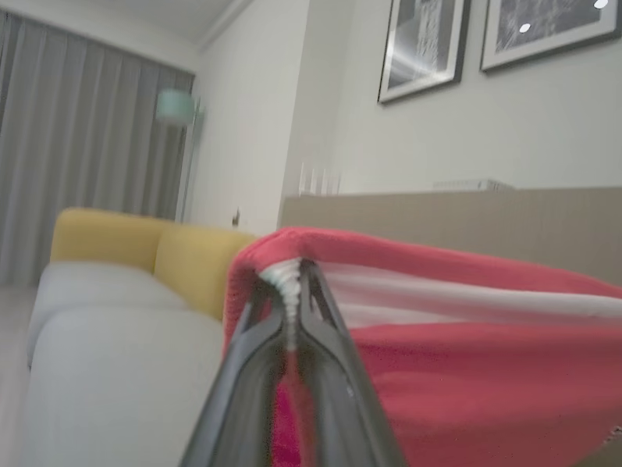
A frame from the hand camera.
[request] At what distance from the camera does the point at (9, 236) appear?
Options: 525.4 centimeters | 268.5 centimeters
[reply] 268.5 centimeters
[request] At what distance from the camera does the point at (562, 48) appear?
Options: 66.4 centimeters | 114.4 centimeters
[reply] 114.4 centimeters
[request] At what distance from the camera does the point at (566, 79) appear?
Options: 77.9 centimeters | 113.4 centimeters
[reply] 113.4 centimeters
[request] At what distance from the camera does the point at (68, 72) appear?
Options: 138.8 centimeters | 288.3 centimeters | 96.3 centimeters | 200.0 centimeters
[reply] 288.3 centimeters
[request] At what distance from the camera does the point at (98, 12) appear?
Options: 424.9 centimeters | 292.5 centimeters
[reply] 292.5 centimeters
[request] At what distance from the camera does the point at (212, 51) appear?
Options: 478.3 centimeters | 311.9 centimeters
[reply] 311.9 centimeters
